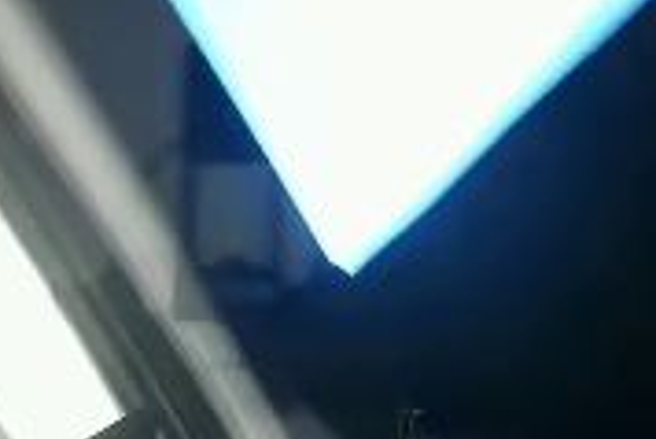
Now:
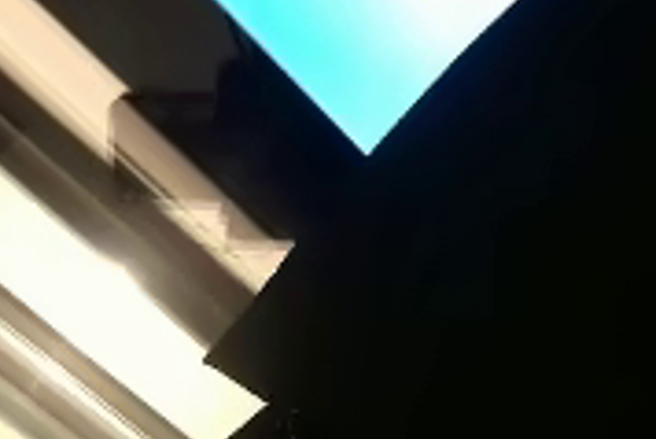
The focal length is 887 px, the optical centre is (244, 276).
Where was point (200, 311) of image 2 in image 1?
out of view
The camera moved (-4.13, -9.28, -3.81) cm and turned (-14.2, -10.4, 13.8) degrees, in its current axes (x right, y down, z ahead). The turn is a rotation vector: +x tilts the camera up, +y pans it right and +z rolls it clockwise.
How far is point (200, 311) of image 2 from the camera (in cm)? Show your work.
In image 1: out of view, so can't triangulate
Estimated depth ≈ 22.3 cm
